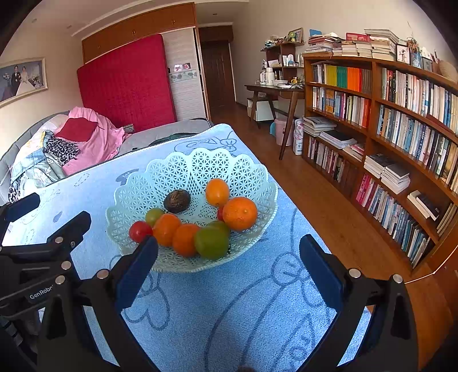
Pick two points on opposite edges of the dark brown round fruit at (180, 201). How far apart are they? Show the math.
True size ~ 3.9 cm
Opposite edges: (163, 201), (190, 201)
Size in the image = 190 - 163 = 27 px
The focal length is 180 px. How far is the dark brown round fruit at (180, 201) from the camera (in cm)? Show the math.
Distance = focal length * true size / size in the image = 180 * 3.9 / 27 = 26.0 cm
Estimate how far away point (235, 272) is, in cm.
17.1
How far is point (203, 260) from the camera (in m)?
0.163
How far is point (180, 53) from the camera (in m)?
2.426
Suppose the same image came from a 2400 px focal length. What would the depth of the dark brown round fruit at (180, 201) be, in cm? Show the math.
Distance = focal length * true size / size in the image = 2400 * 3.9 / 27 = 346.7 cm
